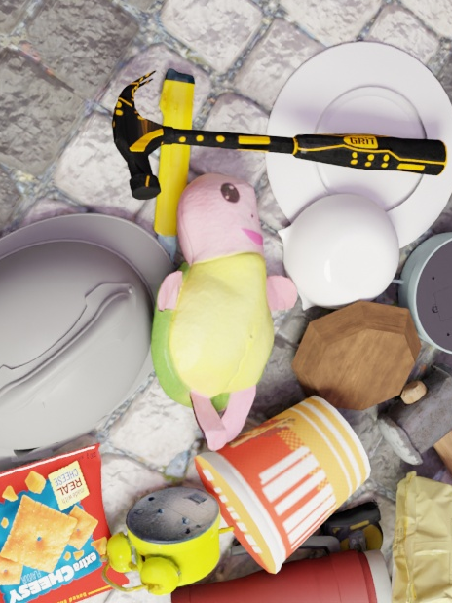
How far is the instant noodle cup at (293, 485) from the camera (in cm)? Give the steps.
Opposite edges: (224, 521), (359, 439)
Real span ≈ 14.5 cm
Apparent span = √((359 − 224)² + (521 − 439)²) = 158 px
Focal length ≈ 890 px
Distance from the camera = focal length × real span ÷ apparent span = 890 × 14.5 ÷ 158 = 81.7 cm
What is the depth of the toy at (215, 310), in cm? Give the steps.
Opposite edges: (252, 187), (199, 425)
Real span ≈ 21.0 cm
Apparent span = √((252 − 199)² + (425 − 187)²) = 244 px
Distance from the camera = focal length × real span ÷ apparent span = 890 × 21.0 ÷ 244 = 76.6 cm
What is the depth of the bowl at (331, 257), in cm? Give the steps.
Opposite edges: (282, 253), (399, 253)
Real span ≈ 11.0 cm
Apparent span = 399 − 282 = 117 px
Distance from the camera = focal length × real span ÷ apparent span = 890 × 11.0 ÷ 117 = 83.7 cm
